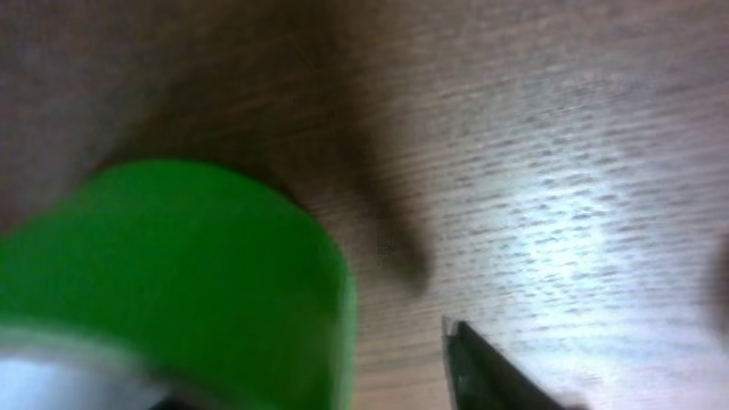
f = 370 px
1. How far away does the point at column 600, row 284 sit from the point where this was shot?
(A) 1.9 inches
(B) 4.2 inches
(B) 4.2 inches
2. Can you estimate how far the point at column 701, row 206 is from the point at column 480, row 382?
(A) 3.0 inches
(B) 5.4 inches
(A) 3.0 inches
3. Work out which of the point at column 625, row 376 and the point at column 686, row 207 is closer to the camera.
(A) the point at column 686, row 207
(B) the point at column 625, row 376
(A) the point at column 686, row 207
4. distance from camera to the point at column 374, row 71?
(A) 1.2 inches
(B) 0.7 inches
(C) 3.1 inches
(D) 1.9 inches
(C) 3.1 inches
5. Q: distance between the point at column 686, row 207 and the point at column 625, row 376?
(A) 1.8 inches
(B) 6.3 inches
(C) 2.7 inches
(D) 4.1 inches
(C) 2.7 inches
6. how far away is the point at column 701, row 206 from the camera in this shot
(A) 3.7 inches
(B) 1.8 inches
(A) 3.7 inches
